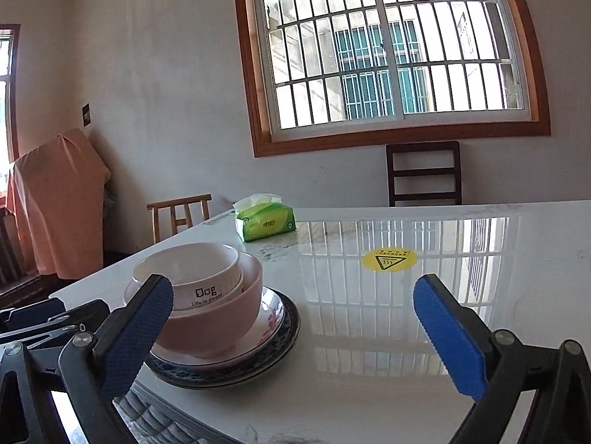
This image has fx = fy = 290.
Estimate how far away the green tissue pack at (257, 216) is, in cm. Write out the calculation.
Physical span ≈ 13.6 cm
Opposite edges: (235, 222), (291, 208)
Apparent span = √((291 - 235)² + (222 - 208)²) = 58 px
Depth = focal length × physical span / apparent span = 290 × 13.6 / 58 = 68.0 cm
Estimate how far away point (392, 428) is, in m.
0.161
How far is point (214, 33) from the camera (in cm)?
146.9
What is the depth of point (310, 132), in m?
1.485
